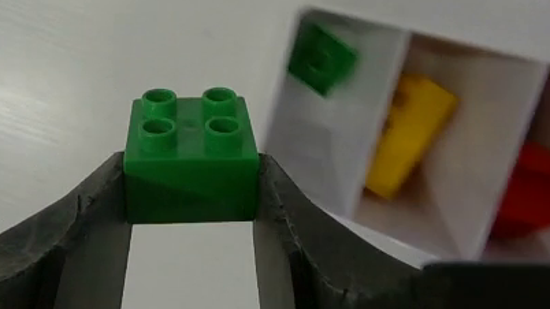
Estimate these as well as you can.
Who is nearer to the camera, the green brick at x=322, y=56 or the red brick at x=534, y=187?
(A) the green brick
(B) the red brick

B

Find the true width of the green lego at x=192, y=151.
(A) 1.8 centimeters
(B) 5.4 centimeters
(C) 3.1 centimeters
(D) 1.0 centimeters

C

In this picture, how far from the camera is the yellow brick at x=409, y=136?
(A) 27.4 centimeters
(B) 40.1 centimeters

A

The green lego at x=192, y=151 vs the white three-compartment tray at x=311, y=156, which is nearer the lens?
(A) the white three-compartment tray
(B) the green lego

B

